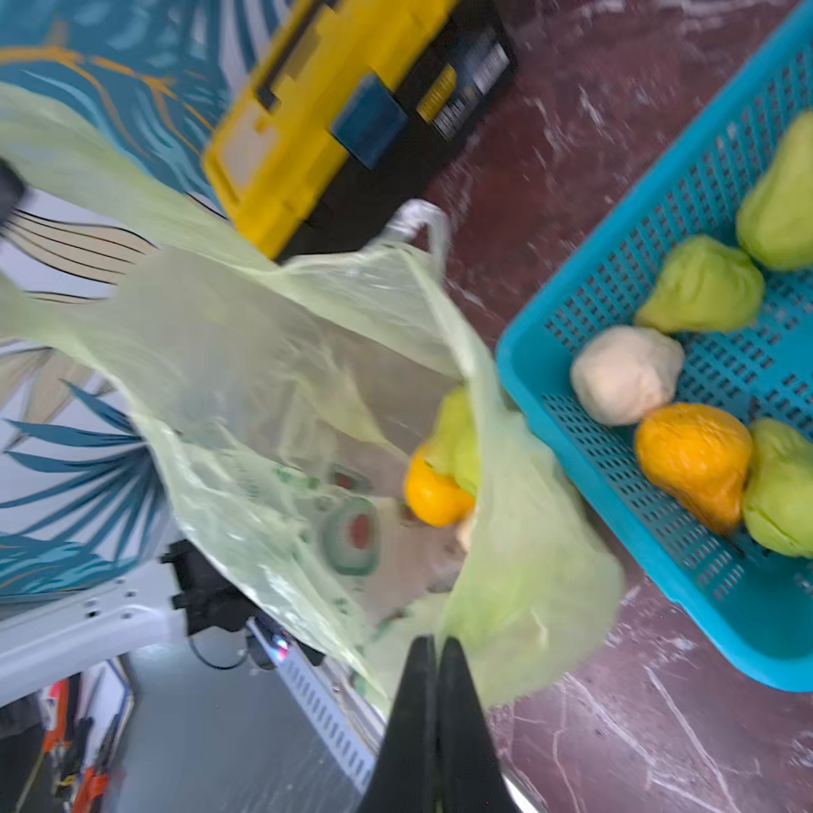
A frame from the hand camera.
The light green pear near column 797, row 215: lateral and vertical shift needed to align the TCP?
right: 242 mm, up: 55 mm

What forward distance along the approach axis separates the fingertips from the light green pear near column 797, row 215?
263 mm

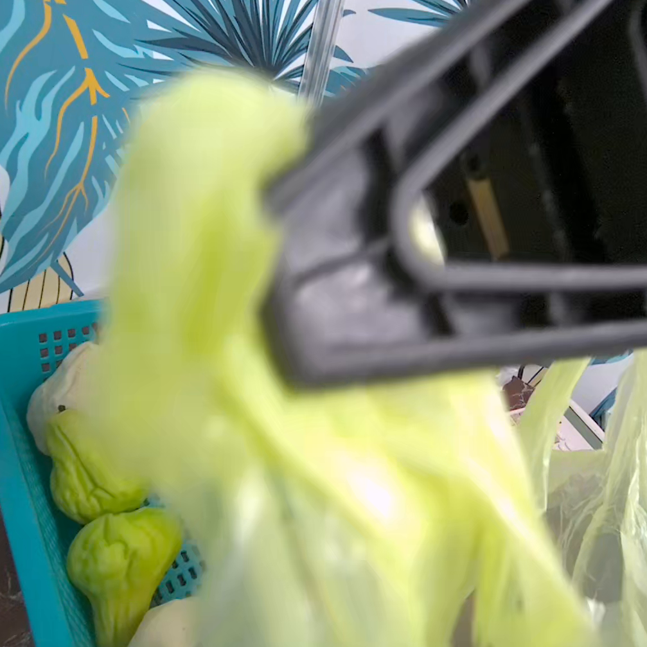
What forward distance along the approach axis separates the fingertips from the teal basket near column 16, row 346?
247 mm

